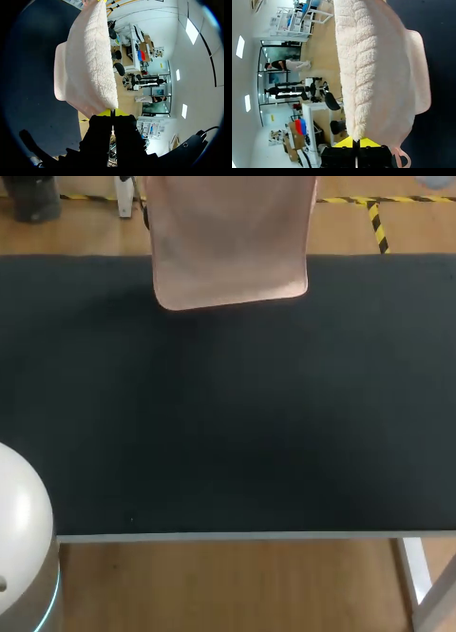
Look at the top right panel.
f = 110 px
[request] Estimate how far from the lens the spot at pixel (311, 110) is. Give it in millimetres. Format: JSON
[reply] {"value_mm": 1515}
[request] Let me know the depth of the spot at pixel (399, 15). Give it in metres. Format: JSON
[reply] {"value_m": 0.381}
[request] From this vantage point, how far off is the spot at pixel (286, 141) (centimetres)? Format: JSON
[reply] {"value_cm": 239.1}
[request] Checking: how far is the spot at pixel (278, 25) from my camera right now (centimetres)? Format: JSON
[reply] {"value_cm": 273.7}
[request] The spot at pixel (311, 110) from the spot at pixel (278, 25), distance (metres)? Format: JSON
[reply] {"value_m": 3.118}
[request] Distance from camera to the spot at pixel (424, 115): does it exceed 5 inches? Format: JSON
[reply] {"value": true}
